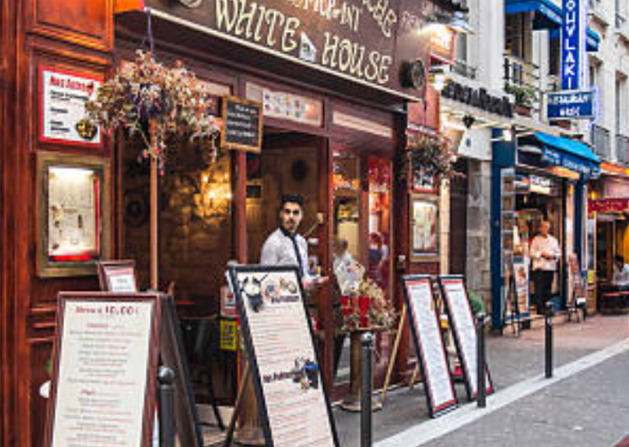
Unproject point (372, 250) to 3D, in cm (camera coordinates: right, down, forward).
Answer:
(62, 29, 994)

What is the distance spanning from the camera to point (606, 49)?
22.8 meters

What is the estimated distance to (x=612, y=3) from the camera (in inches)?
913

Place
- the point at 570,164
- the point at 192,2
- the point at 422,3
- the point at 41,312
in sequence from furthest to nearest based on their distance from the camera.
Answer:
the point at 570,164, the point at 422,3, the point at 192,2, the point at 41,312

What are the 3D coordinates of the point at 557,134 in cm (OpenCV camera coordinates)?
(488, -178, 1842)

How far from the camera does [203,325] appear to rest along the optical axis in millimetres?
7771

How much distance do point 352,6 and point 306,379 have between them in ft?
14.4

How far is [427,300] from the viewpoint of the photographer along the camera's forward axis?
28.1ft

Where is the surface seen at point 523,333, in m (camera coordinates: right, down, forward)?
(3.45, 1.81, 15.45)

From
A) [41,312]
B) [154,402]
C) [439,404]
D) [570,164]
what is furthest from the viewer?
[570,164]

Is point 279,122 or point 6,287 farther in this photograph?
point 279,122

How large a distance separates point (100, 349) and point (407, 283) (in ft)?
12.8

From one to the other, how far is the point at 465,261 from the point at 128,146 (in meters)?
8.67

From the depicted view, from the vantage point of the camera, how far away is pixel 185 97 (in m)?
6.04

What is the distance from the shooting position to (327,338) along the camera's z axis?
8781 millimetres

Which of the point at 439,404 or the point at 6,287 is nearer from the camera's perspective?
the point at 6,287

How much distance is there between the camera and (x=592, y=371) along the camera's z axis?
1098 centimetres

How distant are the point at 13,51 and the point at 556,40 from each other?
50.8 ft

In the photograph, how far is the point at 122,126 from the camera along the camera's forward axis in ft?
20.3

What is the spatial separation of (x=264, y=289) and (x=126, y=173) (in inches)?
101

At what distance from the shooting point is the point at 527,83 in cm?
1755

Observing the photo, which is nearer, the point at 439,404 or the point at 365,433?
the point at 365,433

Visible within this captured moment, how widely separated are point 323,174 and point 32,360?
4.07m
